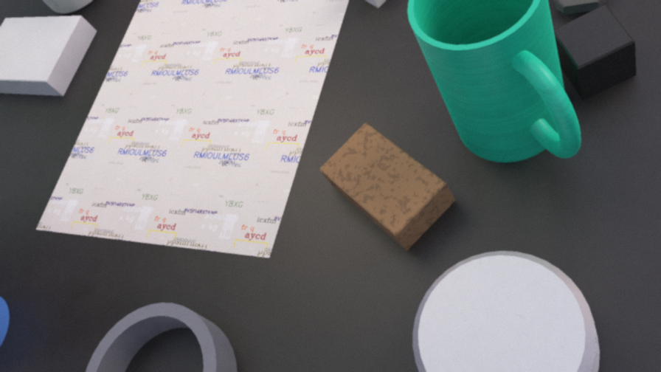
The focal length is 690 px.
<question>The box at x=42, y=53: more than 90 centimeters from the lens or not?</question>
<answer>no</answer>
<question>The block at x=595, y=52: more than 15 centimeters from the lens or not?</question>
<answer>yes</answer>
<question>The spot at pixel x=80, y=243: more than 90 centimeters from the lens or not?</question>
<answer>no</answer>
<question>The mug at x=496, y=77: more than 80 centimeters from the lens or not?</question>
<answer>no</answer>
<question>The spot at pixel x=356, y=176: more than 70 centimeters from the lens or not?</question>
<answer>no</answer>
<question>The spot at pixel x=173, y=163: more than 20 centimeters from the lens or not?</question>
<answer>yes</answer>
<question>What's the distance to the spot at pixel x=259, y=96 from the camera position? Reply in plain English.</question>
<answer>It's 50.3 centimeters away.</answer>
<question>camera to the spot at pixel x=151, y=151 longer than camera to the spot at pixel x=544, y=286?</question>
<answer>yes</answer>
